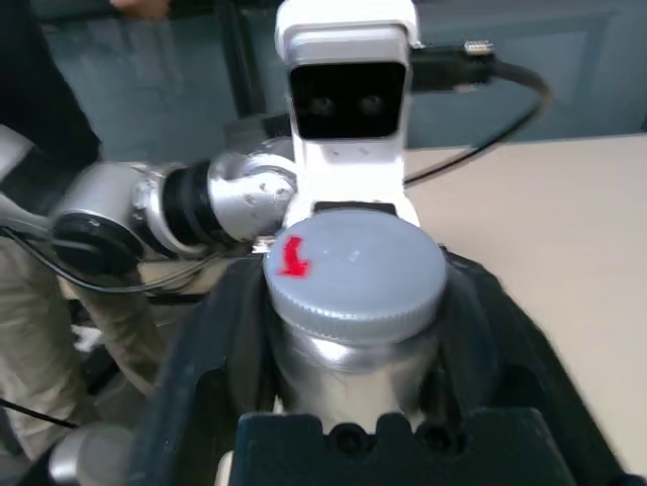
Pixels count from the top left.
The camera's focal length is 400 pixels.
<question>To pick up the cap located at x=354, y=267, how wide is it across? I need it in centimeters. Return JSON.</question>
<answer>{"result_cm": 4.7}</answer>
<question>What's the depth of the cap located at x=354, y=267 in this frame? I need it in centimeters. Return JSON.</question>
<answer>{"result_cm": 10.7}</answer>
